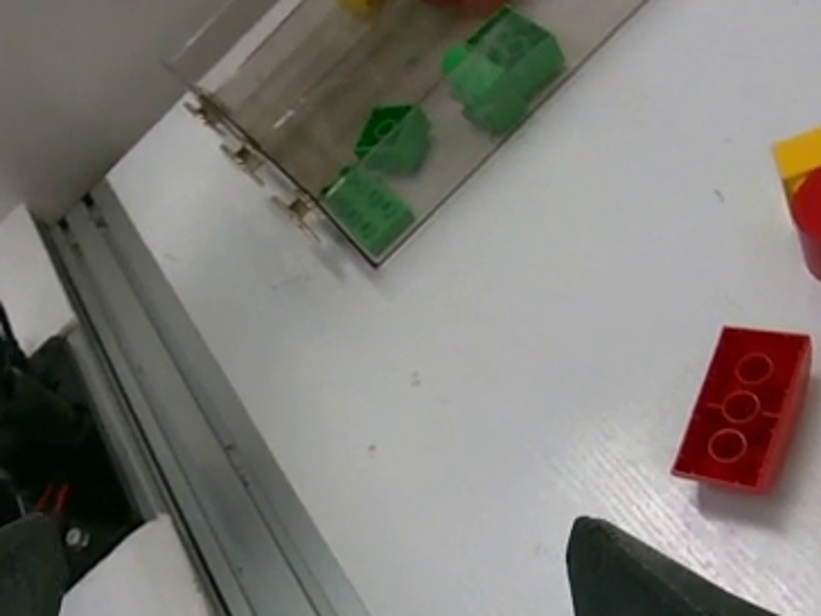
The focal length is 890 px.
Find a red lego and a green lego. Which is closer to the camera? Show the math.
Red lego: pixel (756, 384), depth ≈ 32.1 cm
Green lego: pixel (359, 199), depth ≈ 45.9 cm
Depths: 32.1 < 45.9
Closer: red lego
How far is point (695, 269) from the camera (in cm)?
38.1
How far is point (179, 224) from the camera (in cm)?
62.2
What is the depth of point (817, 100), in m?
0.39
